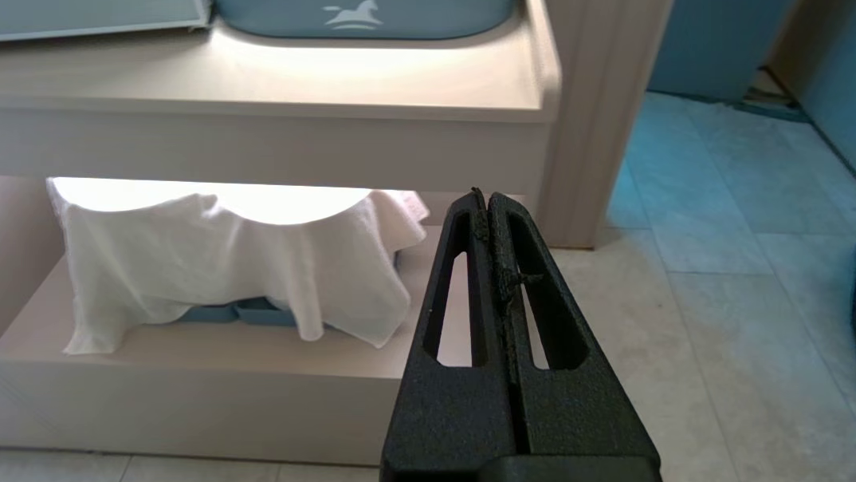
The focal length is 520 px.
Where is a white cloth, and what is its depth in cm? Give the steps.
Position in the image: (177, 245)
Endpoints: (69, 266), (393, 266)
Size in the image = 393 − 69 = 324 px
True size ≈ 49.3 cm
Depth = focal length × true size ÷ size in the image = 520 × 49.3 ÷ 324 = 79.1 cm
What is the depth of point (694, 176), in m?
1.758
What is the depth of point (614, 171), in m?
1.337
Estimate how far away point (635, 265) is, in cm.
150.3
